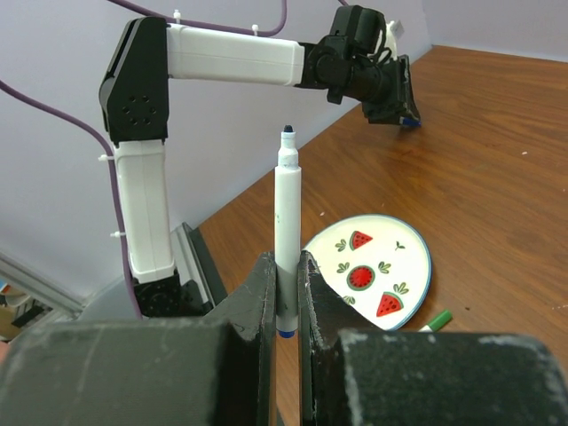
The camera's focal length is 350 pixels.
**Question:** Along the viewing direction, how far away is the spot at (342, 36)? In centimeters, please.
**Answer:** Approximately 49.5 centimeters.

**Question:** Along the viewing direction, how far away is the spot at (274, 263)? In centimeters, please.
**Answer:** Approximately 12.8 centimeters.

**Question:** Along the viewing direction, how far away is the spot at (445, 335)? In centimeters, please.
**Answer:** Approximately 3.4 centimeters.

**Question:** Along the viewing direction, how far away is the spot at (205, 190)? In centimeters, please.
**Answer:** Approximately 78.8 centimeters.

